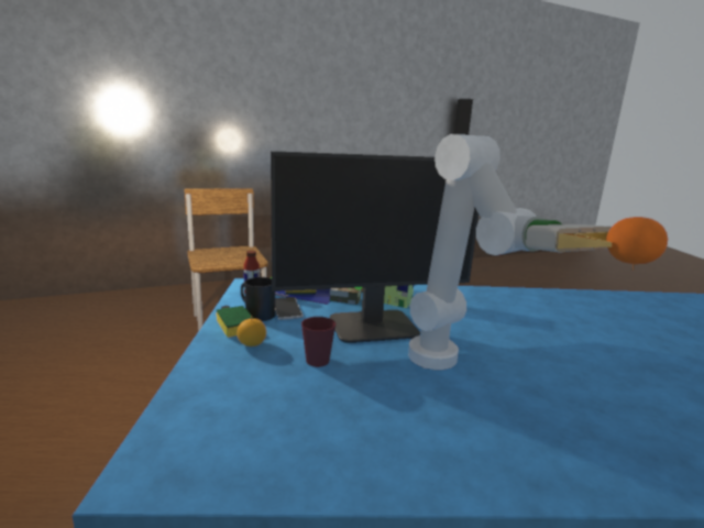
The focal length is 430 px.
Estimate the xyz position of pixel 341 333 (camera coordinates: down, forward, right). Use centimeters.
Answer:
(17.8, 108.7, -2.7)

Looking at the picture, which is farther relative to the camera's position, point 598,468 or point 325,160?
point 325,160

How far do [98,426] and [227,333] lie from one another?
1175 mm

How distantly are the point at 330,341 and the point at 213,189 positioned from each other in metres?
2.040

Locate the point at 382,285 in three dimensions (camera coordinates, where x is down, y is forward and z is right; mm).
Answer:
(57, 1123, 80)

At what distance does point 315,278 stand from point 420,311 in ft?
0.928

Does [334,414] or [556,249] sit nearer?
[556,249]

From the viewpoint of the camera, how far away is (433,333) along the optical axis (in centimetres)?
95.6

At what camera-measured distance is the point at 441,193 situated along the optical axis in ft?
3.563

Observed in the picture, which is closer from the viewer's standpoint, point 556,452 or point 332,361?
point 556,452

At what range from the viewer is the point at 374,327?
3.717ft

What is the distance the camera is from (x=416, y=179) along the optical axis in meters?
1.059

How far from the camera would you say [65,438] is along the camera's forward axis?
171.6cm

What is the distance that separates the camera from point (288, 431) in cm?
74.0

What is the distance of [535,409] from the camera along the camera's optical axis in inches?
32.85

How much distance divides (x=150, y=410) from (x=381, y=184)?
0.691 m

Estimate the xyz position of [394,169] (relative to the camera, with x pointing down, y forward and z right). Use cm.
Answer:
(-22.9, 103.7, 10.3)

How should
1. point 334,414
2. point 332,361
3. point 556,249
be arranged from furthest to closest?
point 332,361 → point 334,414 → point 556,249

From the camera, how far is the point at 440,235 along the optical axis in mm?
891

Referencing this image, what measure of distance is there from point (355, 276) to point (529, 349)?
47.7 cm

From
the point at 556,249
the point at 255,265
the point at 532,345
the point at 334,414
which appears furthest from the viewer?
the point at 255,265

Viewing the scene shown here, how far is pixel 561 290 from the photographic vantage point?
59.48 inches

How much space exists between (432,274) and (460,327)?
0.325 meters
